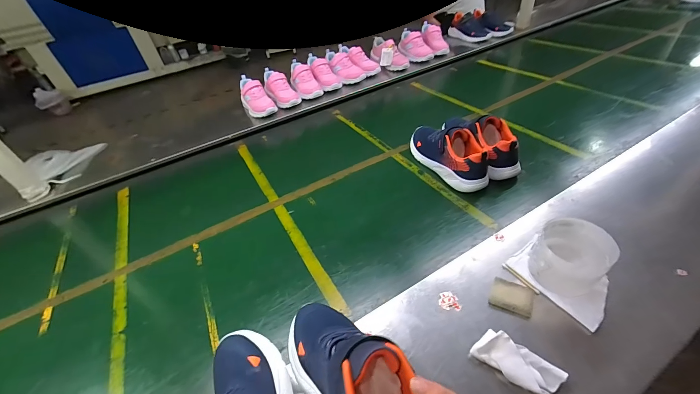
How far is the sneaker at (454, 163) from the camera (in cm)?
76.3
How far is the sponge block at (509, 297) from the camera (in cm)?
47.3
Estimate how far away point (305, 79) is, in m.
1.100
